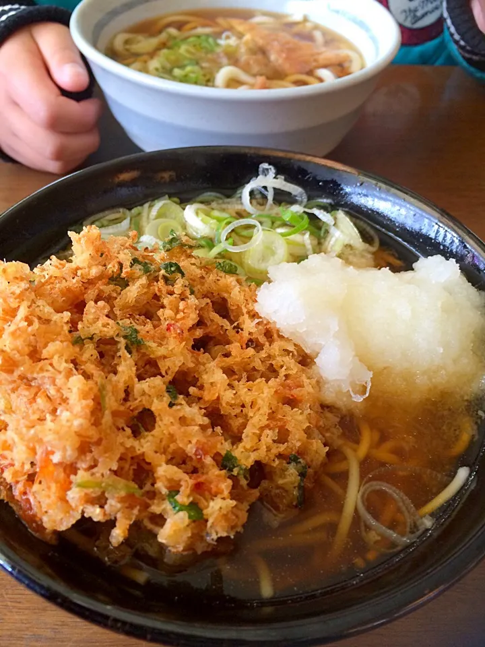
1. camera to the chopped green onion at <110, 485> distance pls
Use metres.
It's roughly 0.279m from the lens.
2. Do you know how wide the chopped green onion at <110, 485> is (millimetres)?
Around 6mm, I'd say.
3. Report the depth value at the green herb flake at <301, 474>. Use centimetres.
I'd say 31.4cm.
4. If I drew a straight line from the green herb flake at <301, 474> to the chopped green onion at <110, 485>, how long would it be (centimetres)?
roughly 8.1cm
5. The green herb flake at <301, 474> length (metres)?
Around 0.022m, longest side.
